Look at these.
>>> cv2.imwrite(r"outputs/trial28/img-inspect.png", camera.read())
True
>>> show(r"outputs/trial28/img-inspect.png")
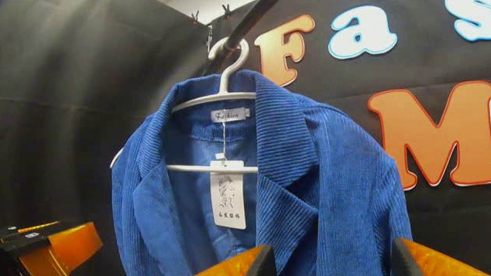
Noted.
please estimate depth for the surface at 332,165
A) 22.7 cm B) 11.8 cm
A) 22.7 cm
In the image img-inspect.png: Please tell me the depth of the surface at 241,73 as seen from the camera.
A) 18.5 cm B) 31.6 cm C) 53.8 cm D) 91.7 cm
B) 31.6 cm
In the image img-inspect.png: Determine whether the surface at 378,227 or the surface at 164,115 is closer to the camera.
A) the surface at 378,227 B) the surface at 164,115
A) the surface at 378,227
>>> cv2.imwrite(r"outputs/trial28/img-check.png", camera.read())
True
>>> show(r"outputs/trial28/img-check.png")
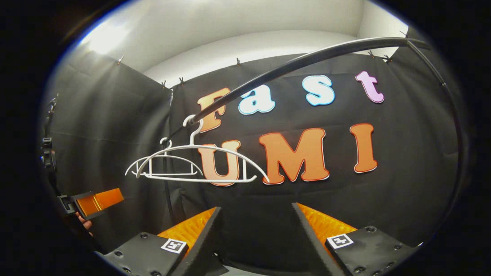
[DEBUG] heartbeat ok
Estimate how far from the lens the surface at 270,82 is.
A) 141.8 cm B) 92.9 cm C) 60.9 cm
B) 92.9 cm
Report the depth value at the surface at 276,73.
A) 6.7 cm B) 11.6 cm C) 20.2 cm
C) 20.2 cm
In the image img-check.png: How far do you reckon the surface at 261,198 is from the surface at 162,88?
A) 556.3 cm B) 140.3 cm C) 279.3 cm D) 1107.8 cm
B) 140.3 cm
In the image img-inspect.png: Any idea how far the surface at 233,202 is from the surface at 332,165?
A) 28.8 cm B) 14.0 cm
B) 14.0 cm
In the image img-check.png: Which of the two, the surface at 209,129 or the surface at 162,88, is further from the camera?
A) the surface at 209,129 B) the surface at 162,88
B) the surface at 162,88
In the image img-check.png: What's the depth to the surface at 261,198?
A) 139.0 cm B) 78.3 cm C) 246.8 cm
B) 78.3 cm
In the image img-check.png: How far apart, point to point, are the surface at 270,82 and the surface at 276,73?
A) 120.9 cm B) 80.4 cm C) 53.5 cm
B) 80.4 cm
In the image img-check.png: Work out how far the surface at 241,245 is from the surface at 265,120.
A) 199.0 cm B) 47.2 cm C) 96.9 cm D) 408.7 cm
C) 96.9 cm
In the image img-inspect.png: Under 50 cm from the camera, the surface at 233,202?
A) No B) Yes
B) Yes
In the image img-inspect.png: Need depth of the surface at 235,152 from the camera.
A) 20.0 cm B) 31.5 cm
B) 31.5 cm
